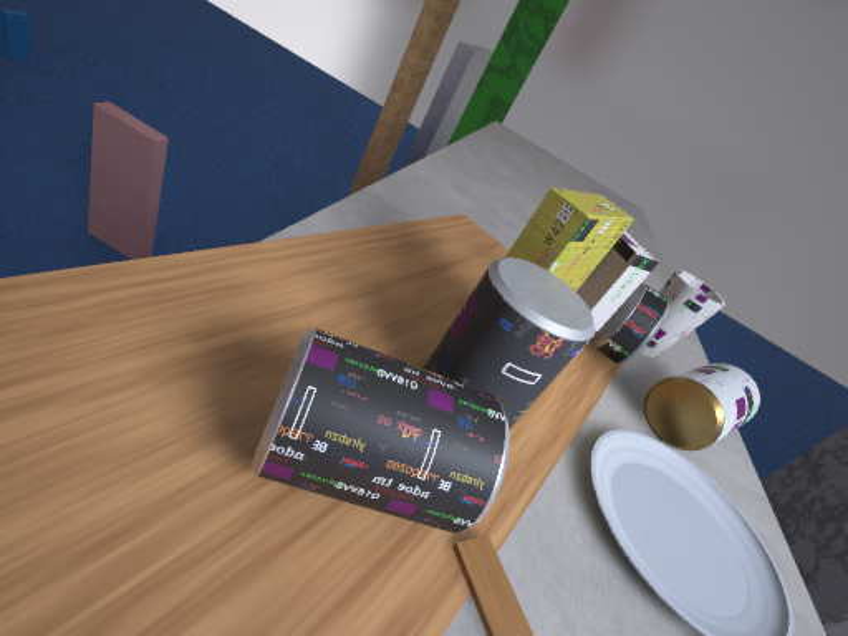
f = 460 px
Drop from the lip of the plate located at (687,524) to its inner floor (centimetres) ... 1.0
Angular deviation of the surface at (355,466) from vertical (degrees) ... 20
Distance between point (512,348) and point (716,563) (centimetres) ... 23.5
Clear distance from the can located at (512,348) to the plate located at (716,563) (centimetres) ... 6.6
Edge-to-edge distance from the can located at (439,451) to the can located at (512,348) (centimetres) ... 0.7
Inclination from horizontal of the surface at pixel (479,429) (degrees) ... 18
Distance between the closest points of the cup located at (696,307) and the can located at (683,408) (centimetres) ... 4.6
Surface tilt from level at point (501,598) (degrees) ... 0
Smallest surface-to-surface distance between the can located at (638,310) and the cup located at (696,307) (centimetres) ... 2.4
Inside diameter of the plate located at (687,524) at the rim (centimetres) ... 15.5
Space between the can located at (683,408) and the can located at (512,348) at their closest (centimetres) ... 16.7
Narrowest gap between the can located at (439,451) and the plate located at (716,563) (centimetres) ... 11.0
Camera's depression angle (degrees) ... 32
